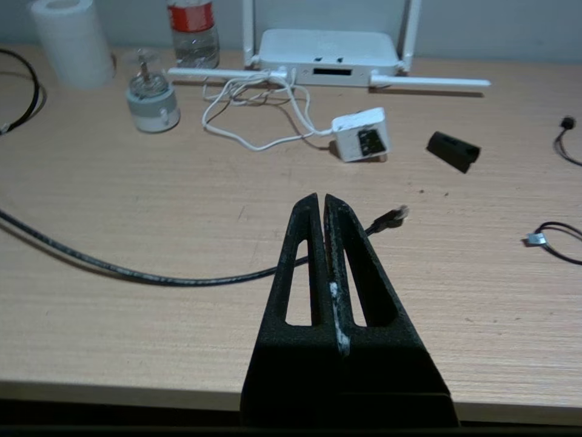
Comparing how far point (191, 179) and the white router near (328, 51) are from the camera, the farther is the white router near (328, 51).
The white adapter near (362, 133) lies at roughly 43.4 cm from the camera.
The depth of point (301, 49) exceeds that of point (557, 383) by 30.5 cm.
The vector from the white adapter near (362, 133) to the white router near (328, 51) has a length of 21.1 cm.
The Euclidean distance from point (513, 162) to point (410, 237) measures 18.8 cm.
The segment joining point (301, 49) and point (557, 383) has a length of 51.2 cm.
Of point (513, 162) and point (413, 246), the one with the larger depth is point (513, 162).
Relative to the camera, point (410, 237) sits at a depth of 37.5 cm.
